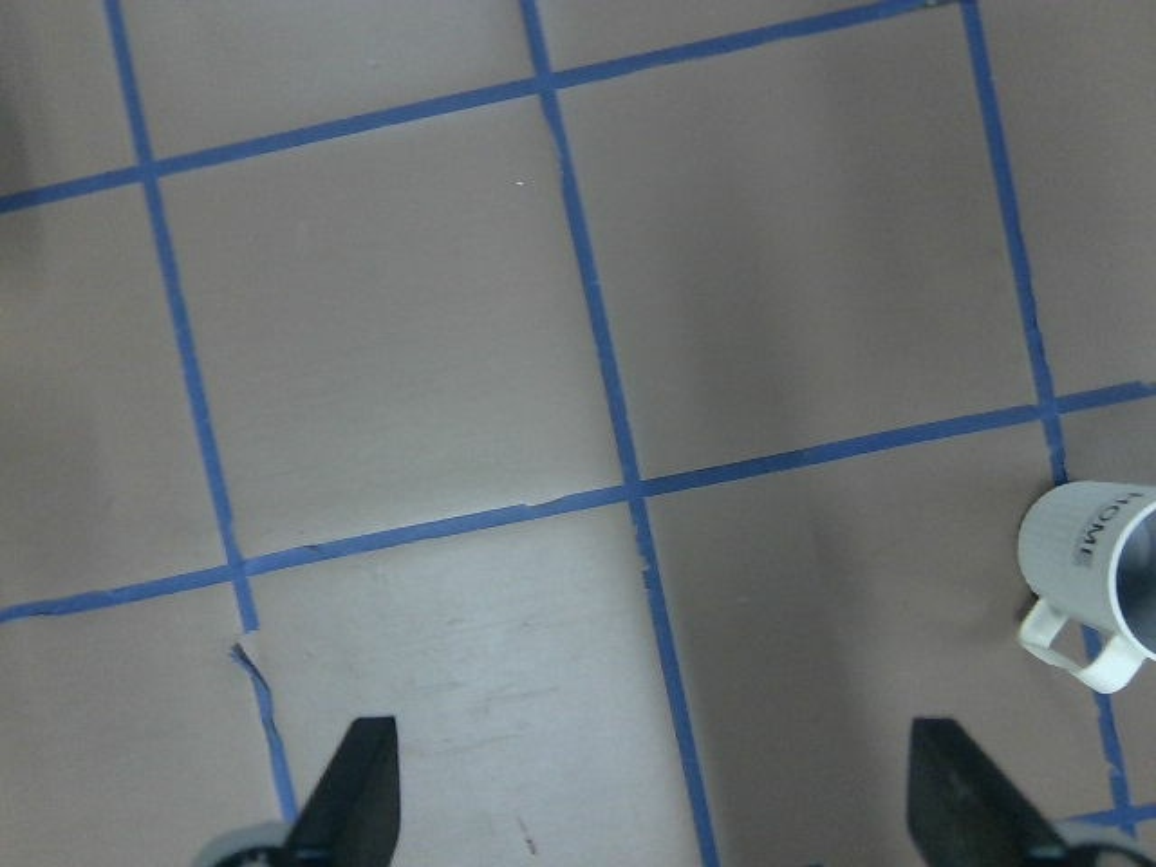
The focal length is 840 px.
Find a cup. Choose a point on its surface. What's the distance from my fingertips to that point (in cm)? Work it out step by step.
Where the fingertips would meet: pixel (647, 737), depth ~ 16.0 cm
Cup: pixel (1086, 533), depth ~ 41.1 cm
Forward = object depth - fingertip depth = 41.1 - 16.0 = 25.1 cm
Right of the fingertips ~ 23.5 cm
Down from the fingertips ~ -1.0 cm
Distance = sqrt(forward**2 + right**2 + down**2) = sqrt(25.1**2 + 23.5**2 + (-1.0)**2) = 34.4 cm
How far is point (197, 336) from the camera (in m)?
0.493
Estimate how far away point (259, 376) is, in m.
0.493
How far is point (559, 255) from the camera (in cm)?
48.4
